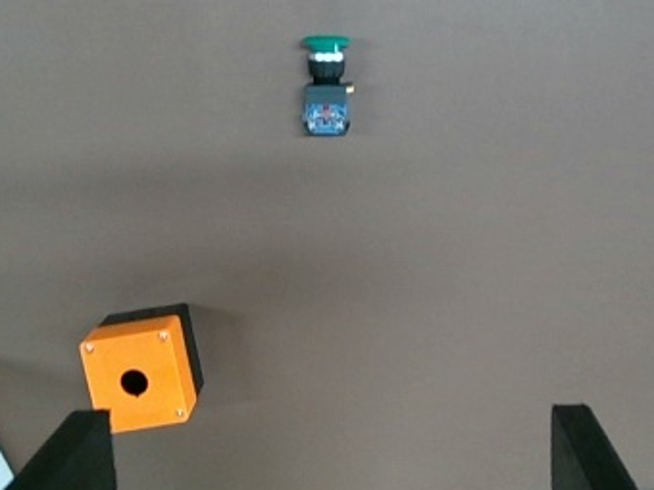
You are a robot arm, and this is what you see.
If the button is your reference, is the orange cube at [141, 366] up or down in this image?
down

Direction check: does moving the button to the orange cube at [141, 366] mean going left or right in the image?
left

Does the orange cube at [141, 366] have a width above 1.3 inches? Answer yes or no.
yes

